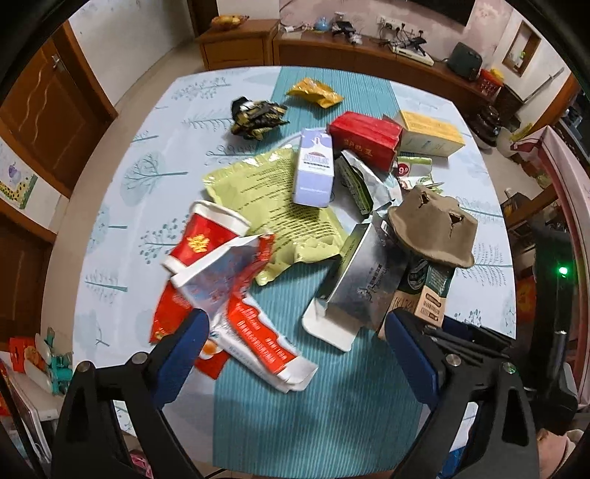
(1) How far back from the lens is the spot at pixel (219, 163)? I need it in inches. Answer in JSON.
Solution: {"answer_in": 10.6}
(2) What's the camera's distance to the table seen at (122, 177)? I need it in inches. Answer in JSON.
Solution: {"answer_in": 10.6}
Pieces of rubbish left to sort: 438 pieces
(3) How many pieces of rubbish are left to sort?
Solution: 438 pieces
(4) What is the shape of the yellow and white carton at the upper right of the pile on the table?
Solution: A rectangular box
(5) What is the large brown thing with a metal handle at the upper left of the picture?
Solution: A door
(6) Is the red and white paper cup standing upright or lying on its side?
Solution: The paper cup is lying on its side.
